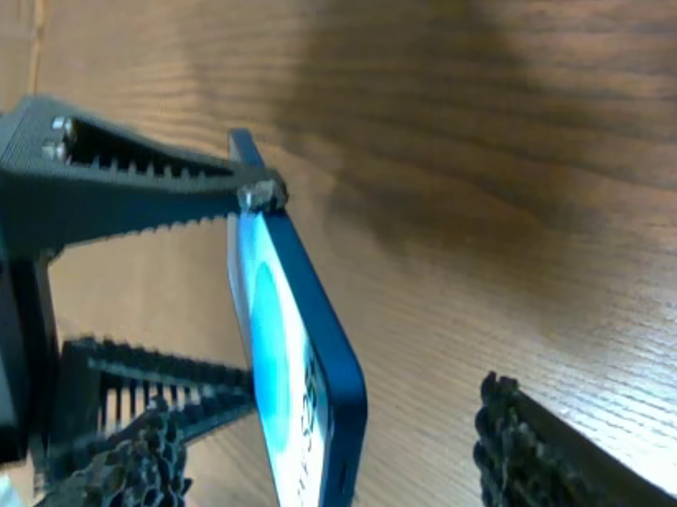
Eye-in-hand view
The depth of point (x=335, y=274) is 27.4 cm.
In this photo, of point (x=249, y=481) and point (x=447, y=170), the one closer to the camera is point (x=447, y=170).
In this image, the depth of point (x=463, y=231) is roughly 22.3 cm.
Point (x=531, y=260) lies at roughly 20.2 cm from the camera.
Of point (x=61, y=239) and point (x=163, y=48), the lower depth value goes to point (x=61, y=239).
